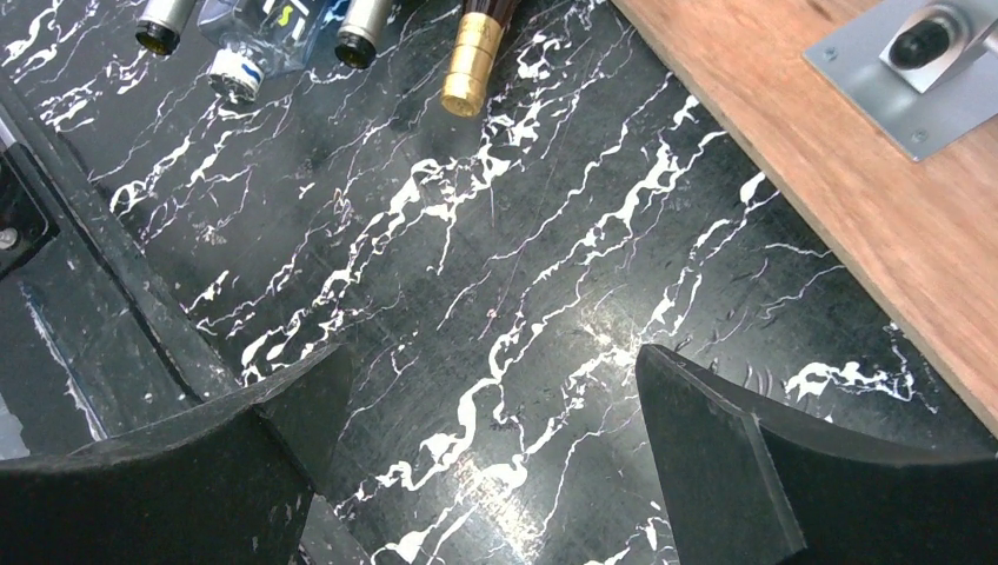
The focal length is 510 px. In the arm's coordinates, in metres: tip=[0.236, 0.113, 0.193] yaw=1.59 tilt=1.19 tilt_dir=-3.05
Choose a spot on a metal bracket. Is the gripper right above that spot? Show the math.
Metal bracket: pixel (926, 102)
Spot straight below the gripper: (549, 405)
Error right in the image ≈ 0.238 m
Error up in the image ≈ 0.169 m
Image right, in the arm's axes = (cos(yaw), sin(yaw)) = (cos(1.59), sin(1.59)) = (-0.019, 1.000)
Image up, in the arm's axes = (-sin(yaw), cos(yaw)) = (-1.000, -0.019)
Move = error right × image right + error up × image up = 0.238 × (-0.019, 1.000) + 0.169 × (-1.000, -0.019) = (-0.174, 0.235) m
Goal = tip + move = (0.236, 0.113) + (-0.174, 0.235) = (0.062, 0.348) m
Distance to move = √((-0.174)² + 0.235²) = 0.292 m
Lined up (within 0.02 m)? 0.292 ≥ 0.02, so no
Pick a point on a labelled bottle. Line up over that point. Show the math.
Labelled bottle: pixel (358, 35)
Spot straight below the gripper: (549, 405)
Error right in the image ≈ -0.117 m
Error up in the image ≈ 0.249 m
Image right, in the arm's axes = (cos(yaw), sin(yaw)) = (cos(1.59), sin(1.59)) = (-0.019, 1.000)
Image up, in the arm's axes = (-sin(yaw), cos(yaw)) = (-1.000, -0.019)
Move = error right × image right + error up × image up = -0.117 × (-0.019, 1.000) + 0.249 × (-1.000, -0.019) = (-0.247, -0.122) m
Goal = tip + move = (0.236, 0.113) + (-0.247, -0.122) = (-0.011, -0.009) m
Distance to move = √((-0.247)² + (-0.122)²) = 0.275 m
Lined up before moving (within 0.02 m)? 0.275 ≥ 0.02, so no
